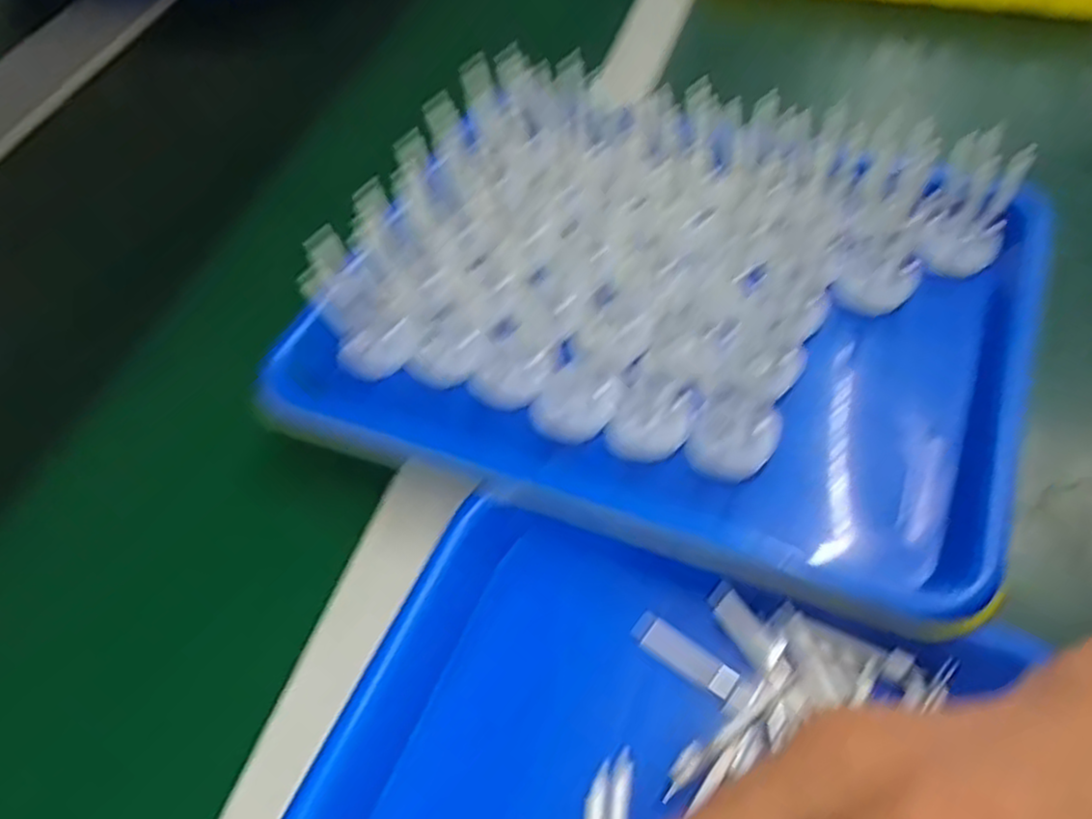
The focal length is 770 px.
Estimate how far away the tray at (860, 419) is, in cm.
36.5
